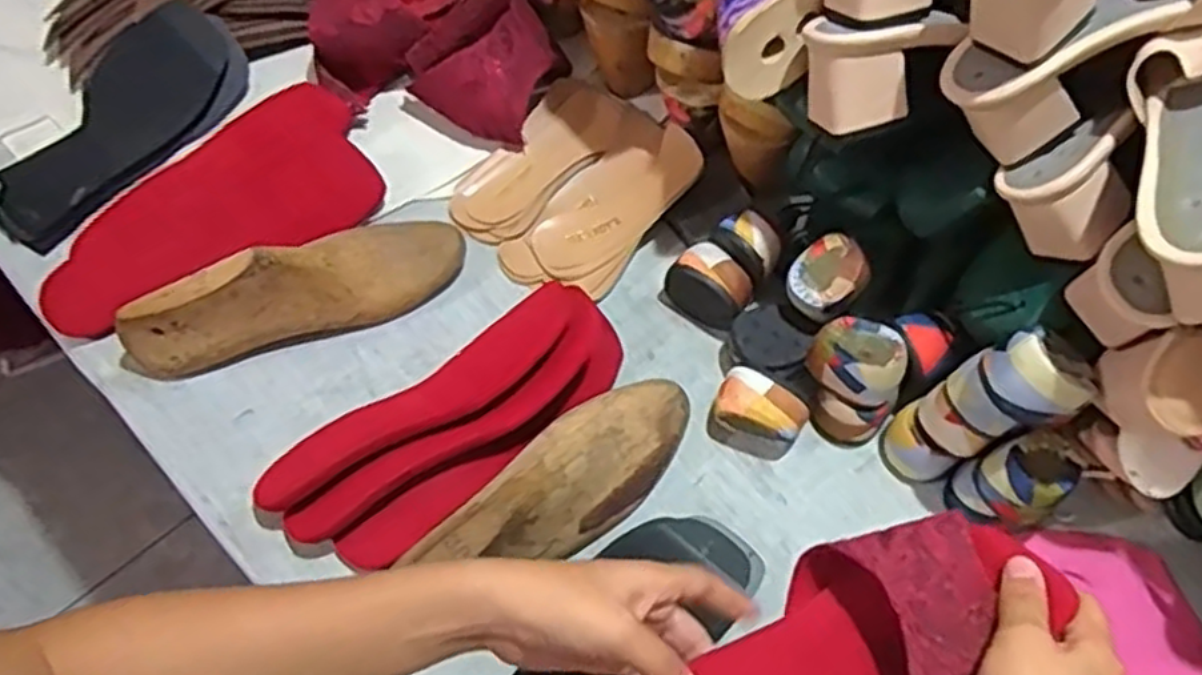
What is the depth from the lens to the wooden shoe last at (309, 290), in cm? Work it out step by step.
Opposite edges: (118, 339), (464, 243)
True size parallel to the image plane ≈ 25.4 cm
Size in the image = sqrt((464 - 118)^2 + (339 - 243)^2) = 359 px
Focal length ≈ 880 px
Distance = focal length * true size / size in the image = 880 * 25.4 / 359 = 62.3 cm
